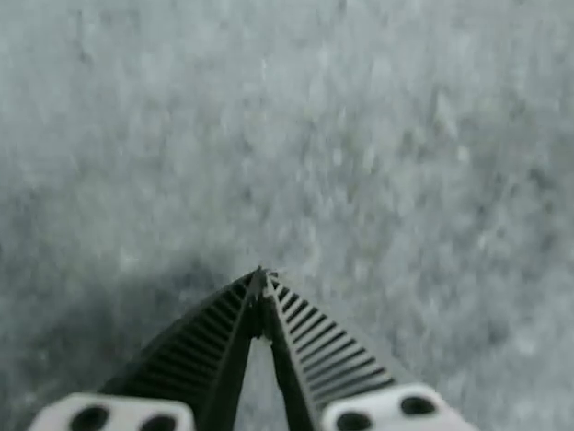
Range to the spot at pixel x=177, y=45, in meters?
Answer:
0.231 meters
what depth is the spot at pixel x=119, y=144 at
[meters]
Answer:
0.204 meters
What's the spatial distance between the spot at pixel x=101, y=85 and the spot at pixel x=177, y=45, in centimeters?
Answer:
4.6 centimeters
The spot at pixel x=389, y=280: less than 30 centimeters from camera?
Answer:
yes
